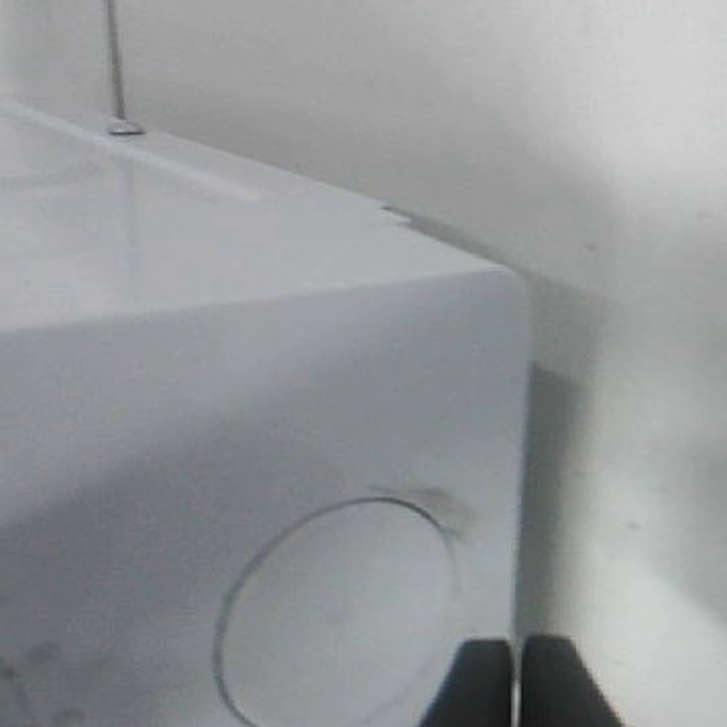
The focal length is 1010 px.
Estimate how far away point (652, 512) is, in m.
0.150
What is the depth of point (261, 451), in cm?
12.2
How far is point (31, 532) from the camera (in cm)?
10.9
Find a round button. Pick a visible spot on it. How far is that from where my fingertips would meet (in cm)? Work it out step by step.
Where the fingertips would meet: pixel (507, 714), depth ≈ 12.0 cm
Round button: pixel (334, 616), depth ≈ 13.6 cm
Forward = object depth - fingertip depth = 13.6 - 12.0 = 1.6 cm
Right of the fingertips ≈ -2.3 cm
Down from the fingertips ≈ -0.9 cm
Total distance = √(forward² + right² + down²) = √(1.6² + (-2.3)² + (-0.9)²) = 2.9 cm
